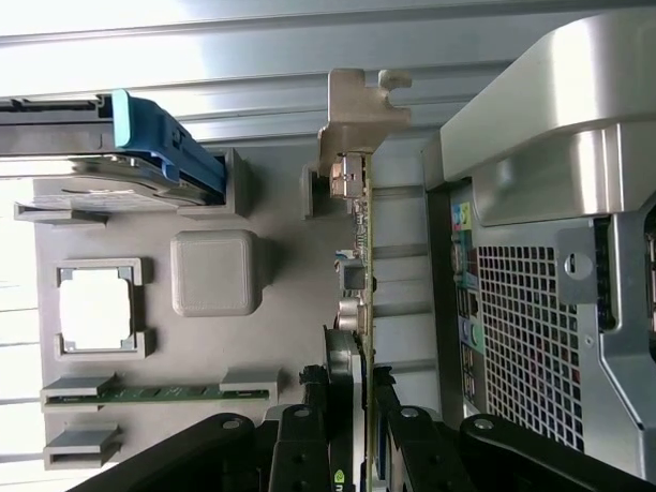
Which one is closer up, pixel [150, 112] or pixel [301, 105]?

Pixel [150, 112].

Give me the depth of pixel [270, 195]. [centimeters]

28.0 centimeters.

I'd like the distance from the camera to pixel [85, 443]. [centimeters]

25.6 centimeters.

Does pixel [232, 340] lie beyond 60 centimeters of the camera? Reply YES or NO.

NO.

